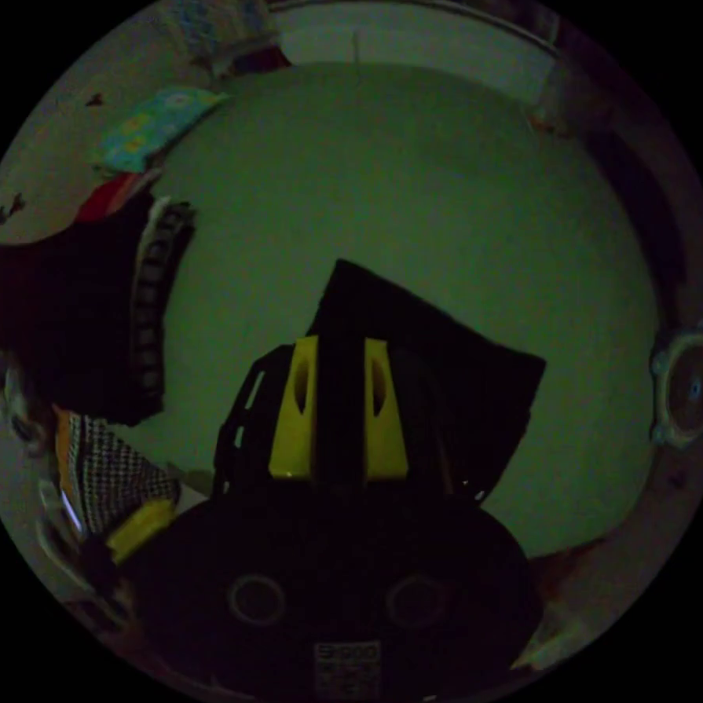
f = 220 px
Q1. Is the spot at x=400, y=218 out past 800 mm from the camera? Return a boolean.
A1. False

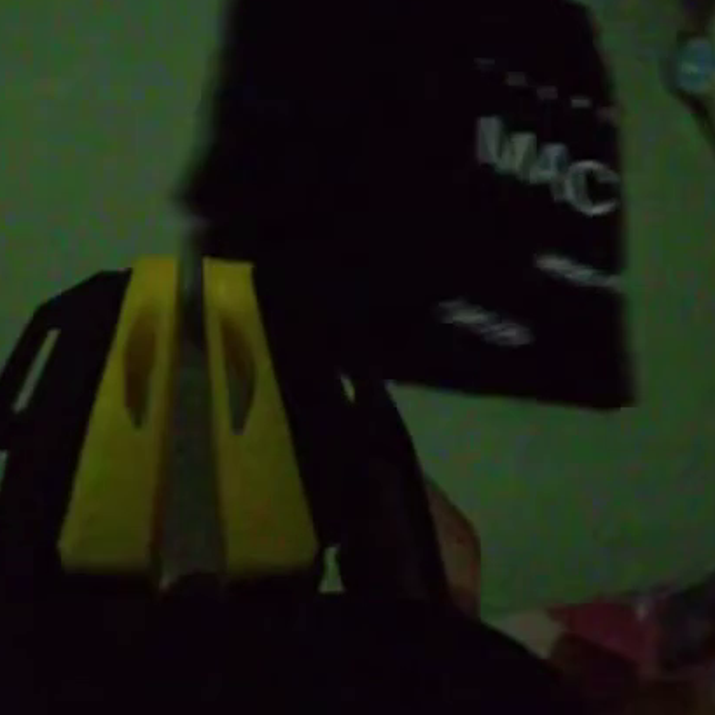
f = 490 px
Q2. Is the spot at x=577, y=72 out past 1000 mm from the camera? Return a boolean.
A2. False

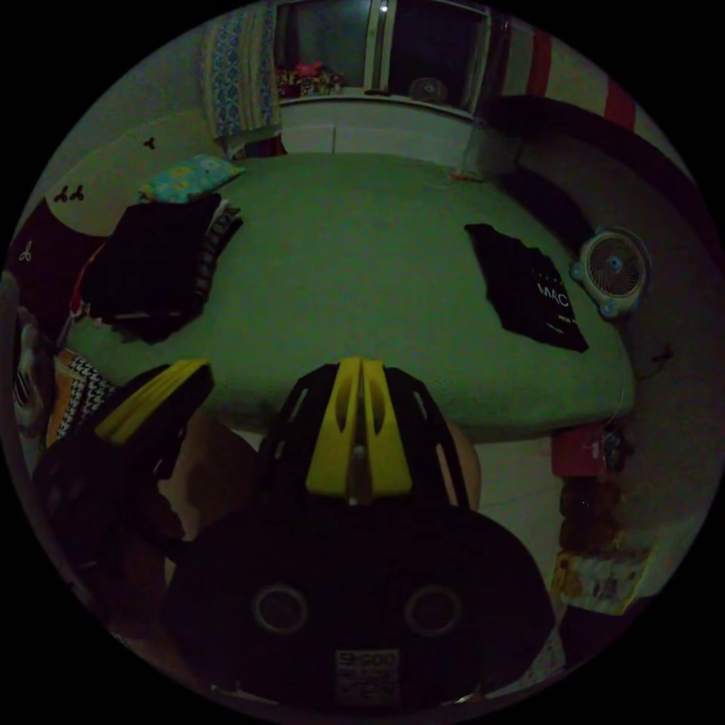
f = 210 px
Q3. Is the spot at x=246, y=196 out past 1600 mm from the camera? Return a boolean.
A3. False

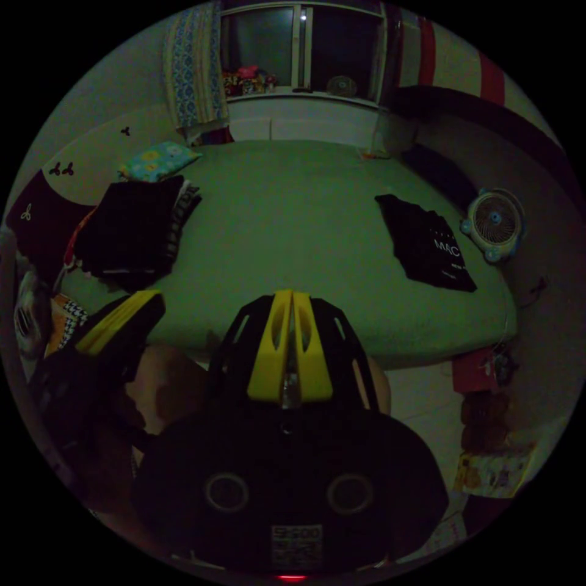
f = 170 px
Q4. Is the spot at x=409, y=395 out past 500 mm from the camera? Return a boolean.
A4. True

